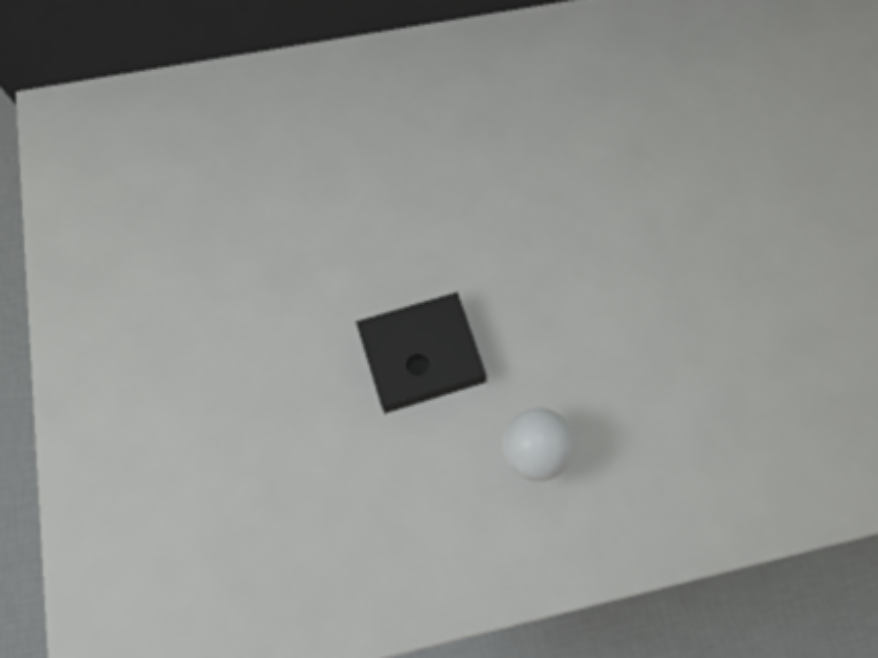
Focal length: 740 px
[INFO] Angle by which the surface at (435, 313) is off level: 0°
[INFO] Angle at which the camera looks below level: 67°
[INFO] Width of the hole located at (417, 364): 2 centimeters
